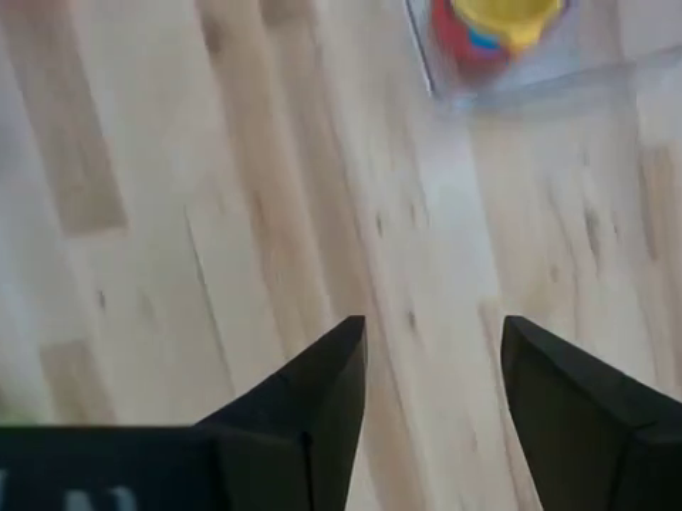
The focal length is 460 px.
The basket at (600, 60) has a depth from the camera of 0.323 meters.
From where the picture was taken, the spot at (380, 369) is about 0.354 meters away.
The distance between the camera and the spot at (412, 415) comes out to 0.355 meters.
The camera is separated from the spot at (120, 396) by 0.369 meters.
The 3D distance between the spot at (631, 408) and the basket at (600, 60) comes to 0.347 meters.
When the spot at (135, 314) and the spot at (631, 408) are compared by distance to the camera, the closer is the spot at (631, 408).
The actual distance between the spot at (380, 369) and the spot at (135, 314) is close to 0.189 meters.
